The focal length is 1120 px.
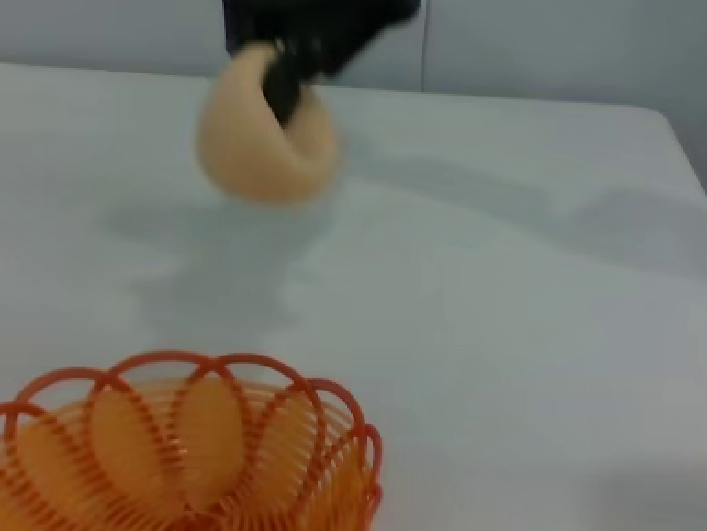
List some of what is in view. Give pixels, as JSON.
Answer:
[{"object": "pastry", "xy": [265, 142]}]

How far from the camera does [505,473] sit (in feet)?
1.426

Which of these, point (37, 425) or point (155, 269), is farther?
point (155, 269)

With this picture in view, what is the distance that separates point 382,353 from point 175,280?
0.122 metres

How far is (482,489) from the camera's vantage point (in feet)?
1.390

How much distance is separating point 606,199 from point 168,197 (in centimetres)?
27.3

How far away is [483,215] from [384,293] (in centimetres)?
12.8

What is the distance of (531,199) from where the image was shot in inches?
27.69

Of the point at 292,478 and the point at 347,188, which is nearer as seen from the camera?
the point at 292,478

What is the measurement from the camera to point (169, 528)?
1.226 ft

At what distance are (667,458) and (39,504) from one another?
0.242 metres

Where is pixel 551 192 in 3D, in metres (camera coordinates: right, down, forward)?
(0.125, -0.047, 0.716)

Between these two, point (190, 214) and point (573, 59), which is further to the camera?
point (573, 59)

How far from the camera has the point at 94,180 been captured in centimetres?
68.5

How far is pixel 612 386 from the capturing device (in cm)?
50.1

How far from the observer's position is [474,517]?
0.408 metres

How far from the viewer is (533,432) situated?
1.515 feet

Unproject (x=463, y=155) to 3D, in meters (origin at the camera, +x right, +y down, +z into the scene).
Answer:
(0.075, -0.076, 0.773)
